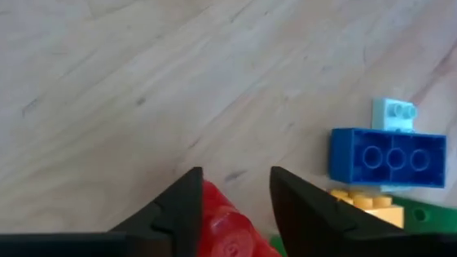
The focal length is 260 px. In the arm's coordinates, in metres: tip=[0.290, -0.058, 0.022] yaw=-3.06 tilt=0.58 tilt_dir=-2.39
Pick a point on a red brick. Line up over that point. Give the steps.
Red brick: pixel (228, 234)
Spot straight below the gripper: (203, 166)
Gap right in the image ≈ -0.013 m (measured parallel to the ground, though from here the point appears right of the landing spot)
Gap up in the image ≈ -0.016 m
Image right, in the arm's axes = (cos(yaw), sin(yaw)) = (cos(-3.06), sin(-3.06)) = (-0.997, -0.082)
Image up, in the arm's axes = (-sin(yaw), cos(yaw)) = (0.082, -0.997)
Move = gap right * image right + gap up * image up = -0.013 * (-0.997, -0.082) + (-0.016) * (0.082, -0.997) = (0.012, 0.017) m
New position = tip + move = (0.290, -0.058) + (0.012, 0.017) = (0.302, -0.041) m
Distance to move = sqrt(0.012^2 + 0.017^2) = 0.021 m
Lined up before the move (within 0.02 m)? 0.021 >= 0.02, so no
